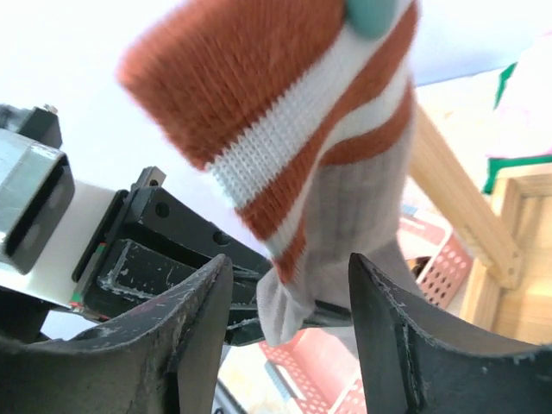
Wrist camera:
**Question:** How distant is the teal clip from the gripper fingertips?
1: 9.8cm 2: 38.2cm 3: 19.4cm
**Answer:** 1

